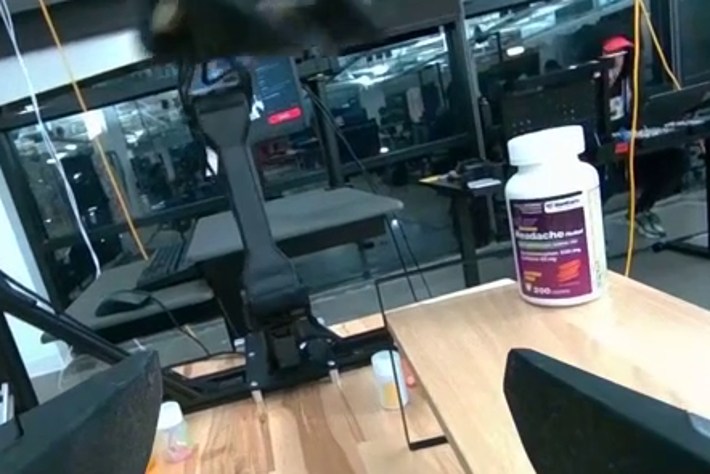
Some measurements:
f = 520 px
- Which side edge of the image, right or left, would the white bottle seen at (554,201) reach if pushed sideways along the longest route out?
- Left
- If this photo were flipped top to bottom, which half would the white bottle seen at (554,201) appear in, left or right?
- Right
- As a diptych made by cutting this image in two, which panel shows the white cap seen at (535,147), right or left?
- Right
